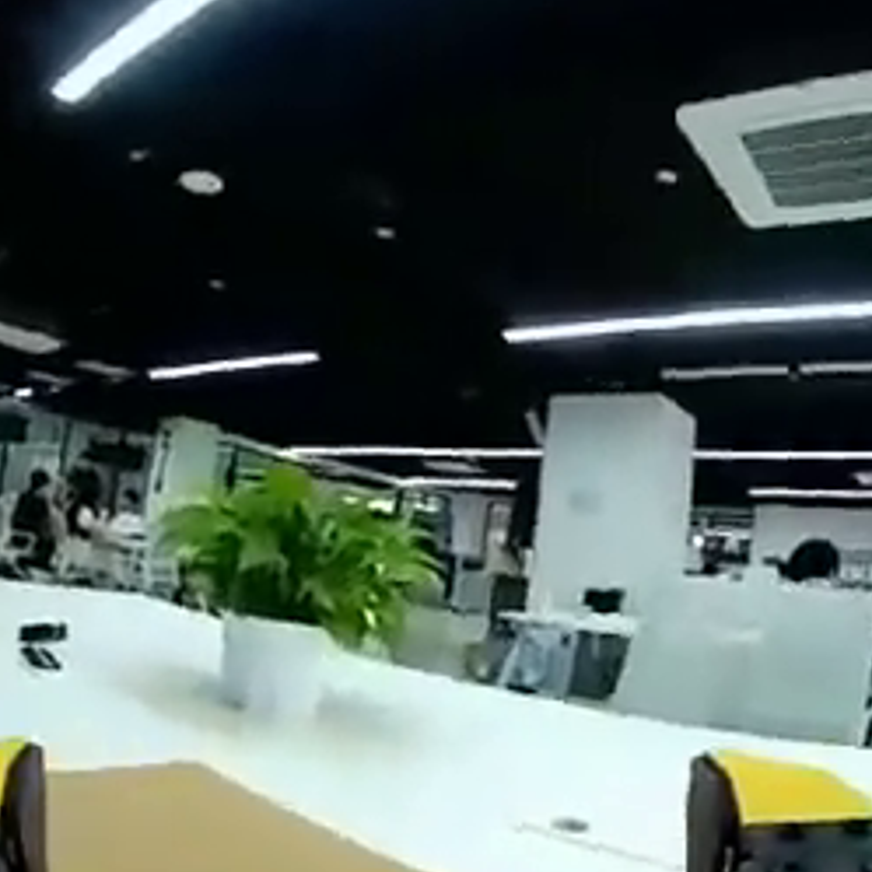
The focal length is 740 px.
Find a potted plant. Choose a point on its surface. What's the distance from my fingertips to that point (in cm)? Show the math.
Where the fingertips would meet: pixel (403, 726), depth ~ 12.8 cm
Potted plant: pixel (302, 569), depth ~ 89.1 cm
Forward = object depth - fingertip depth = 89.1 - 12.8 = 76.3 cm
Right of the fingertips ~ -5.9 cm
Down from the fingertips ~ 12.1 cm
Total distance = sqrt(forward**2 + right**2 + down**2) = sqrt(76.3**2 + (-5.9)**2 + 12.1**2) = 77.5 cm
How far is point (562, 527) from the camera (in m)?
5.132
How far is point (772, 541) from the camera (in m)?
5.244
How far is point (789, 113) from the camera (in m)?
1.932
